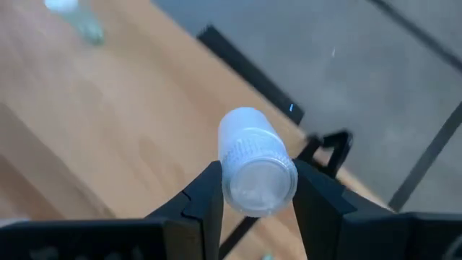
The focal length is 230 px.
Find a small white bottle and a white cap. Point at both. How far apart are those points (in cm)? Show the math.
Small white bottle: pixel (74, 11), depth ≈ 26.0 cm
White cap: pixel (260, 176), depth ≈ 9.3 cm
Offset in the image plane ≈ 24.5 cm
Depth offset = 26.0 - 9.3 = 16.7 cm
Distance = √(offset in the image plane² + depth offset²) = √(24.5² + 16.7²) = 29.7 cm
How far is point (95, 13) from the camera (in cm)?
27.4
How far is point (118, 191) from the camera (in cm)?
24.1
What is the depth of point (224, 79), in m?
0.270
